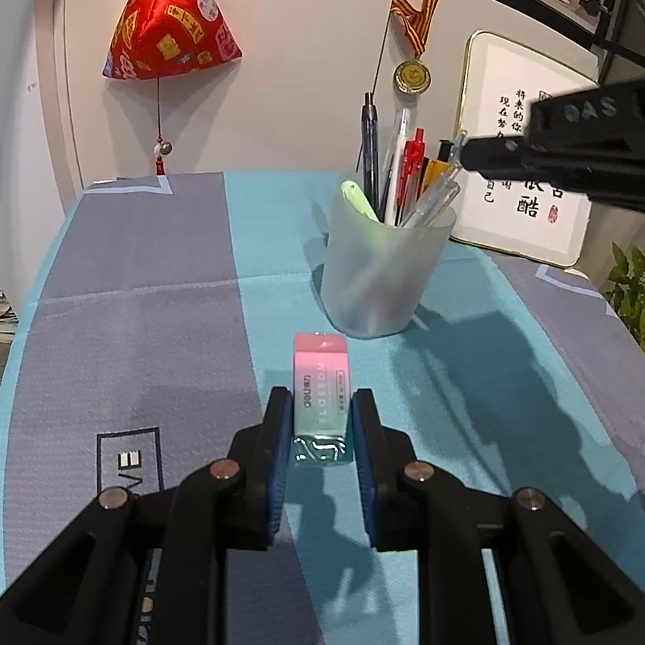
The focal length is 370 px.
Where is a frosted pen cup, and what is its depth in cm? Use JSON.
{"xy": [379, 268], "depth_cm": 21.2}
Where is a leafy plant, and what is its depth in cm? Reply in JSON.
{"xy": [632, 295], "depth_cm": 47.0}
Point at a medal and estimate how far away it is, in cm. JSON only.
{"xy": [412, 78], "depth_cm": 52.8}
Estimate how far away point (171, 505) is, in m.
0.07
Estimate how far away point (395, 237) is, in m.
0.20
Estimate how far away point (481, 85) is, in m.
0.30
